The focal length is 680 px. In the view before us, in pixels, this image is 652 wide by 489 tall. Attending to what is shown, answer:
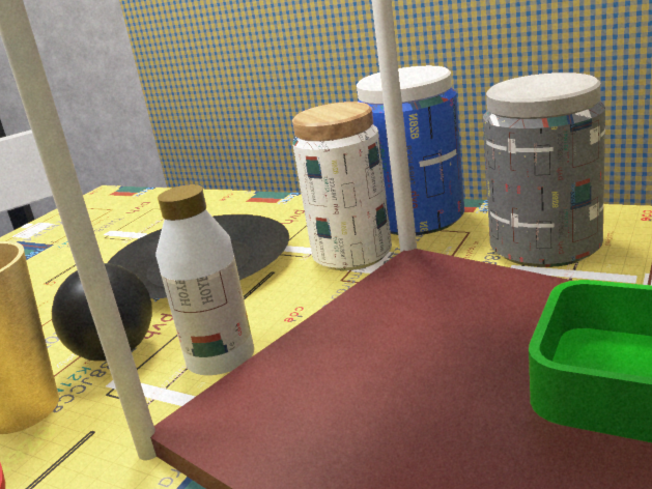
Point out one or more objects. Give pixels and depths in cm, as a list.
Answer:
- ball (80, 319): 45.9 cm
- bottle (202, 284): 43.6 cm
- jar (545, 168): 49.7 cm

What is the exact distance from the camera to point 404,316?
1.547 feet

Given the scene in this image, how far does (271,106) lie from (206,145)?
0.136m

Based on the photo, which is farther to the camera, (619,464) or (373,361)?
(373,361)

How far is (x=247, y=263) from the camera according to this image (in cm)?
60.9

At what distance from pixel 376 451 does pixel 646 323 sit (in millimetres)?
178

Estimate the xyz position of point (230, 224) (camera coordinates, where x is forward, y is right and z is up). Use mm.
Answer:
(687, -97, 21)

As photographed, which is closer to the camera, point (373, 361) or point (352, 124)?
point (373, 361)

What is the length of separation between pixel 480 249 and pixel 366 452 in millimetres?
272

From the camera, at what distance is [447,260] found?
1.768 feet

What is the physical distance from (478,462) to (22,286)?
0.286m

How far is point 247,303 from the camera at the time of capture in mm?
553

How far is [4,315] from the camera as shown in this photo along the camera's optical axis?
0.403 metres

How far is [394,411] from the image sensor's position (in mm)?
381

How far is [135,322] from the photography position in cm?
47.6

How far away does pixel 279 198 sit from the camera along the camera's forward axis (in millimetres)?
771

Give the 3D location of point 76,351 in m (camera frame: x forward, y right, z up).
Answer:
(0.474, -0.178, -0.076)
